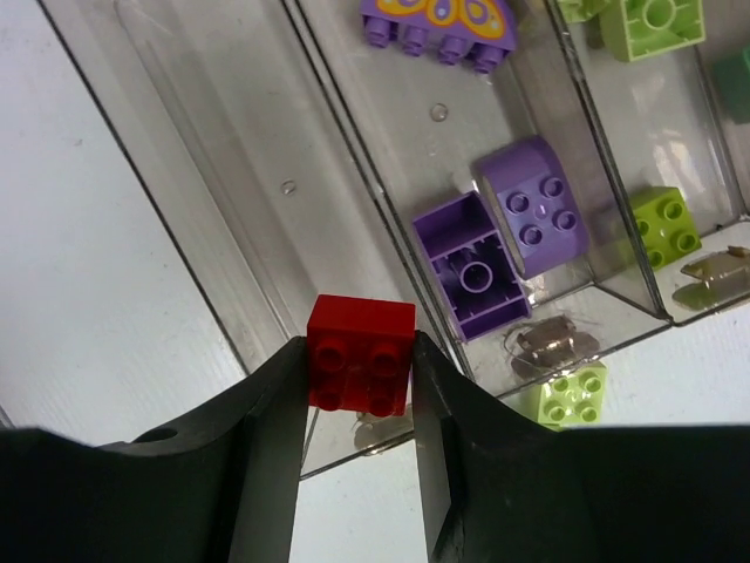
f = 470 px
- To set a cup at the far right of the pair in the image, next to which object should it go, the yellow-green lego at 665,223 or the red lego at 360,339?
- The yellow-green lego
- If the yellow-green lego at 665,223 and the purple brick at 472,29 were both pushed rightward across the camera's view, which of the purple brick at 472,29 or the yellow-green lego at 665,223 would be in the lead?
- The yellow-green lego
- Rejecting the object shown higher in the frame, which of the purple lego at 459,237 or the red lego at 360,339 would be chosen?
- The red lego
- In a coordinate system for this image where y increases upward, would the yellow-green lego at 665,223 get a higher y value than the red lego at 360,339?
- Yes
